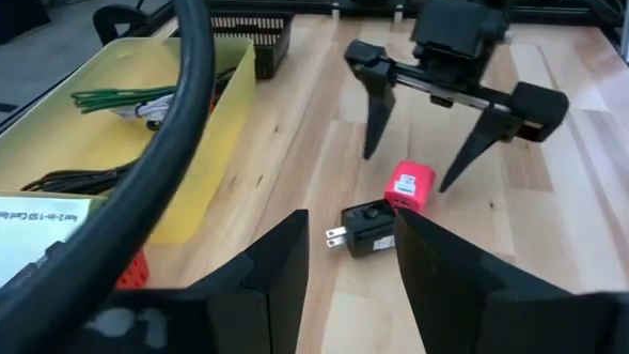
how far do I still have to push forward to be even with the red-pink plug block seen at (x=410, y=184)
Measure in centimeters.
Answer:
16.5 centimeters
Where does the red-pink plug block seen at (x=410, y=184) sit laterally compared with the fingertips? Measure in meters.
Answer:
0.060 meters right
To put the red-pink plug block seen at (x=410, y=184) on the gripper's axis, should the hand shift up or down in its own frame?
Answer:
down
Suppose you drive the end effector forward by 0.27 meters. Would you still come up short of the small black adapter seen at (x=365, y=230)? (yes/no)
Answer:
no
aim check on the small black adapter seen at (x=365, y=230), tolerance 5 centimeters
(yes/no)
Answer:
no
